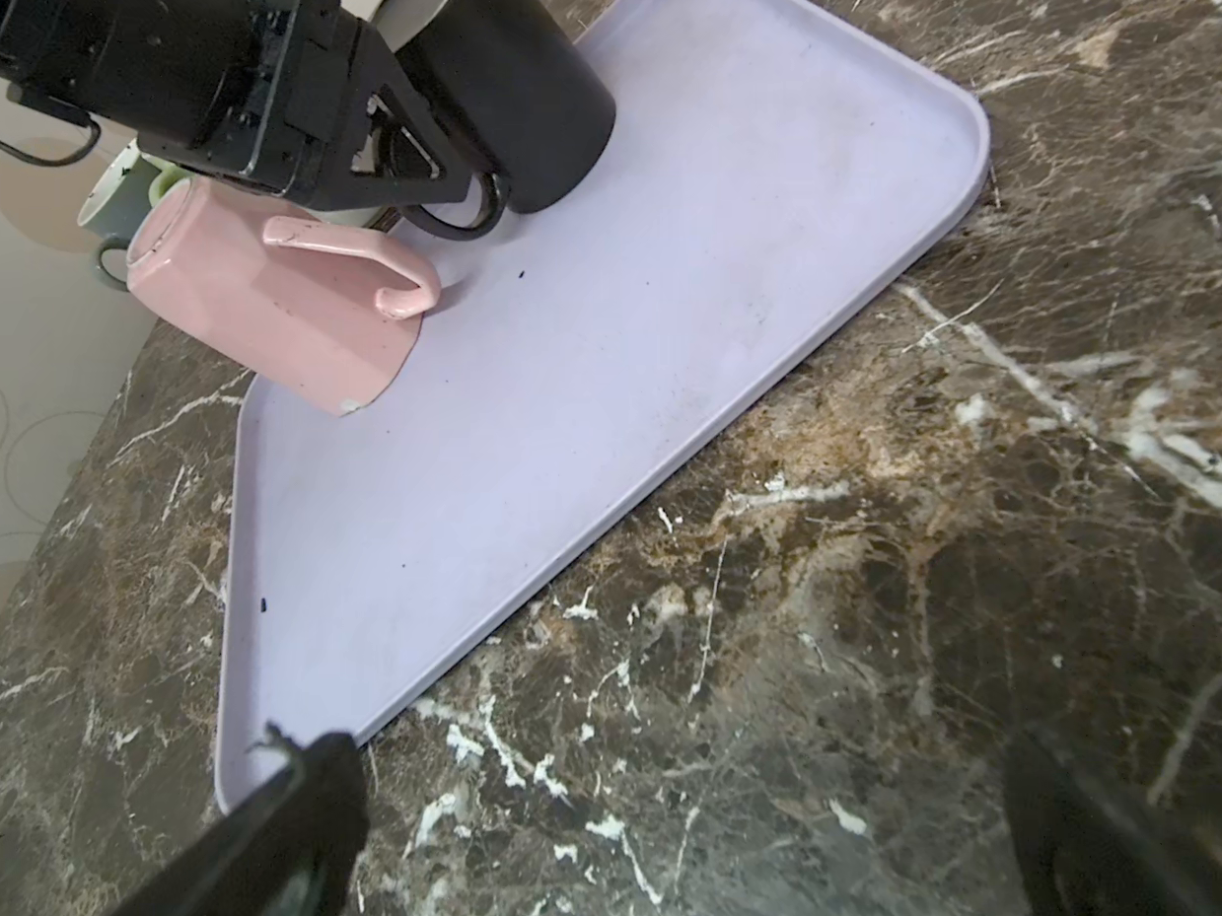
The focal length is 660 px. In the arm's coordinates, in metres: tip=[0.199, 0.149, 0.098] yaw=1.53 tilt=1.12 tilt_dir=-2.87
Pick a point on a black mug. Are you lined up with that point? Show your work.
Black mug: pixel (502, 76)
Spot straight below the gripper: (886, 787)
Offset right in the picture: about -0.110 m
Offset up in the picture: about 0.261 m
Picture right, in the arm's axes = (cos(yaw), sin(yaw)) = (cos(1.53), sin(1.53)) = (0.041, 0.999)
Picture up, in the arm's axes = (-sin(yaw), cos(yaw)) = (-0.999, 0.041)
Move = offset right * picture right + offset up * picture up = -0.110 * (0.041, 0.999) + 0.261 * (-0.999, 0.041) = (-0.265, -0.099) m
New position = tip + move = (0.199, 0.149) + (-0.265, -0.099) = (-0.066, 0.050) m
Length of the move = sqrt((-0.265)^2 + (-0.099)^2) = 0.283 m
Lined up (within 0.02 m)? 0.283 >= 0.02, so no
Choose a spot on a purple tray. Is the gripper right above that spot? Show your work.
Purple tray: pixel (615, 413)
Spot straight below the gripper: (886, 787)
Offset right in the picture: about -0.085 m
Offset up in the picture: about 0.121 m
Picture right, in the arm's axes = (cos(yaw), sin(yaw)) = (cos(1.53), sin(1.53)) = (0.041, 0.999)
Picture up, in the arm's axes = (-sin(yaw), cos(yaw)) = (-0.999, 0.041)
Move = offset right * picture right + offset up * picture up = -0.085 * (0.041, 0.999) + 0.121 * (-0.999, 0.041) = (-0.124, -0.080) m
New position = tip + move = (0.199, 0.149) + (-0.124, -0.080) = (0.075, 0.069) m
Length of the move = sqrt((-0.124)^2 + (-0.080)^2) = 0.148 m
Lined up (within 0.02 m)? 0.148 >= 0.02, so no
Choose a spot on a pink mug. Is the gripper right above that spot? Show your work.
Pink mug: pixel (268, 313)
Spot straight below the gripper: (886, 787)
Offset right in the picture: about -0.239 m
Offset up in the picture: about 0.184 m
Picture right, in the arm's axes = (cos(yaw), sin(yaw)) = (cos(1.53), sin(1.53)) = (0.041, 0.999)
Picture up, in the arm's axes = (-sin(yaw), cos(yaw)) = (-0.999, 0.041)
Move = offset right * picture right + offset up * picture up = -0.239 * (0.041, 0.999) + 0.184 * (-0.999, 0.041) = (-0.194, -0.231) m
New position = tip + move = (0.199, 0.149) + (-0.194, -0.231) = (0.005, -0.082) m
Length of the move = sqrt((-0.194)^2 + (-0.231)^2) = 0.302 m
Lined up (within 0.02 m)? 0.302 >= 0.02, so no
